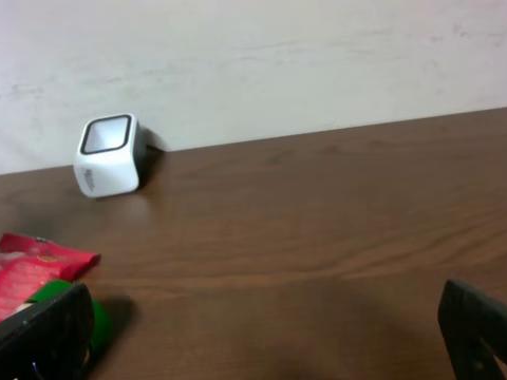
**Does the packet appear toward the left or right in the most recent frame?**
left

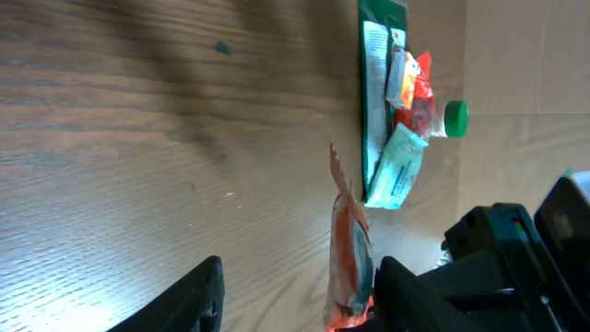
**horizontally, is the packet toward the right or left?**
right

